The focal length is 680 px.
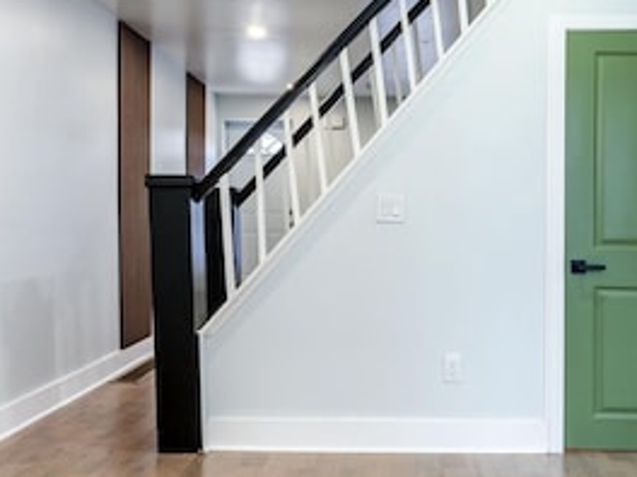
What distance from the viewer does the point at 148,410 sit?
3.97m

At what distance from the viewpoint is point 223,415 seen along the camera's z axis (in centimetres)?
333

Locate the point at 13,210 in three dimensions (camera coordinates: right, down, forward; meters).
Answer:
(-1.51, -0.15, 3.57)

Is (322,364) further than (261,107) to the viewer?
No

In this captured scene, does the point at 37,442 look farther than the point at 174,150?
No

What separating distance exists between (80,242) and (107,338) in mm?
740

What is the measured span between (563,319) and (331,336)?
1082mm

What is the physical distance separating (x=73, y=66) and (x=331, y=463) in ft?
9.07

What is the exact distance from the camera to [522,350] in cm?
316

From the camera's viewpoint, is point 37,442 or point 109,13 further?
point 109,13

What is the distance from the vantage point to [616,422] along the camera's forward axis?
10.3 ft

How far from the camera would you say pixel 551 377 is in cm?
315

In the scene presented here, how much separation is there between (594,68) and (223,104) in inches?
219

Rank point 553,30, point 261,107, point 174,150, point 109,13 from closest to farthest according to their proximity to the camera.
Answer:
1. point 553,30
2. point 109,13
3. point 174,150
4. point 261,107

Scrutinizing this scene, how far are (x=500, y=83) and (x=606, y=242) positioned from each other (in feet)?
2.92

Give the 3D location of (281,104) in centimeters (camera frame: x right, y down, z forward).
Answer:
(-16, -63, 319)

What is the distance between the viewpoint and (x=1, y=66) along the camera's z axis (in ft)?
11.2

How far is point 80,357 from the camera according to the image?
437cm

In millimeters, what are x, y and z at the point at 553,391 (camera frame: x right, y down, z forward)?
(1103, 704, 3147)

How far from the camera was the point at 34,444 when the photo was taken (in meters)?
3.45

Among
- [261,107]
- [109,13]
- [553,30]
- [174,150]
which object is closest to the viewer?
[553,30]

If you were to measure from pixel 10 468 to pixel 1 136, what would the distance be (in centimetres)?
153

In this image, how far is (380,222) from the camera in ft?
10.5
